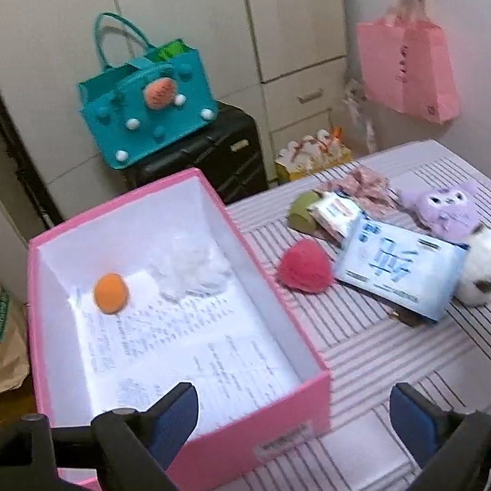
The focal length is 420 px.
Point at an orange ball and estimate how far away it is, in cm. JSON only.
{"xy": [111, 293], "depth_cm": 42.6}
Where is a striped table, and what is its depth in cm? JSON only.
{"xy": [397, 351], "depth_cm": 37.9}
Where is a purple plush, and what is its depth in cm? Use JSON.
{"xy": [444, 207], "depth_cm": 45.2}
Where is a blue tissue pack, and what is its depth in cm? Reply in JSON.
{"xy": [397, 267], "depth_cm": 39.9}
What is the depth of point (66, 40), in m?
0.734
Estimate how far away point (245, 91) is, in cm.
112.0
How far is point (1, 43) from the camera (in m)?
0.638
